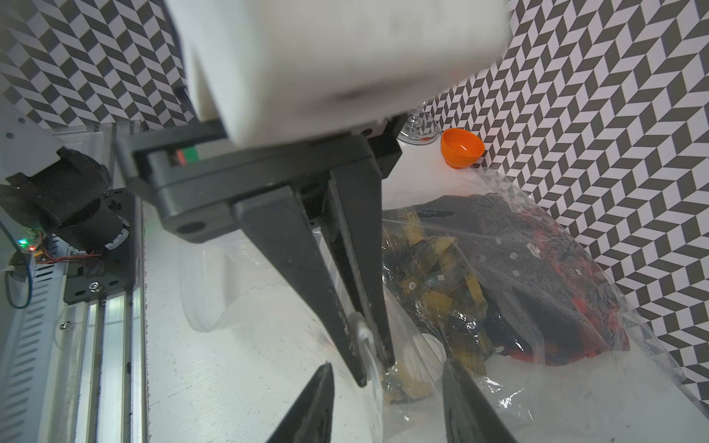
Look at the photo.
point (551, 150) depth beyond point (256, 383) = 0.165 metres
point (88, 294) observed depth = 0.330 metres
point (274, 258) distance from viewpoint = 0.084 metres
viewer distance to point (447, 185) = 0.617 metres
point (543, 55) depth estimate = 0.449 metres
